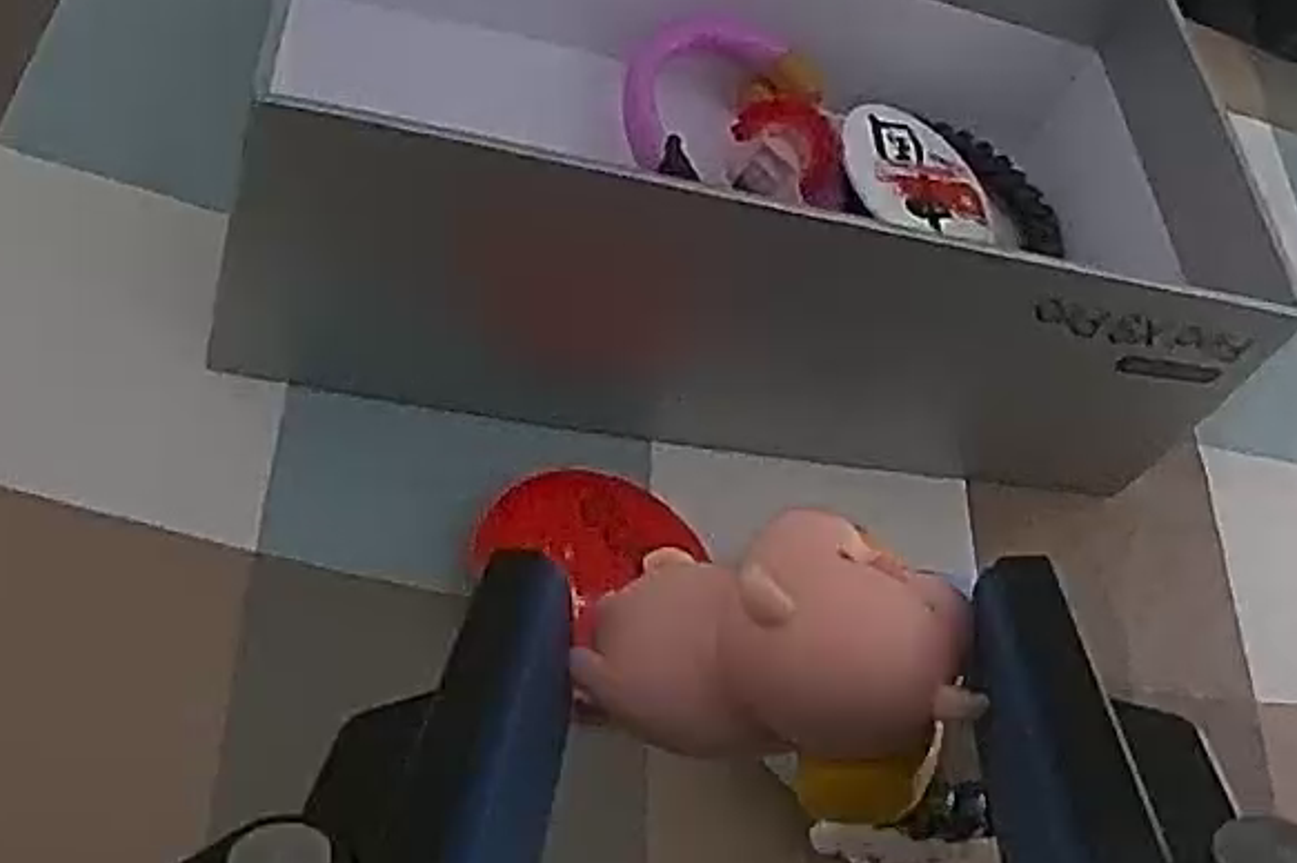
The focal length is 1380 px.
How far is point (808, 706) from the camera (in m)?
0.108
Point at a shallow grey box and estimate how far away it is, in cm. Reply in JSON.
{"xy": [450, 236], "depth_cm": 18.8}
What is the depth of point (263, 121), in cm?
16.7
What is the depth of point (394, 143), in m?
0.172
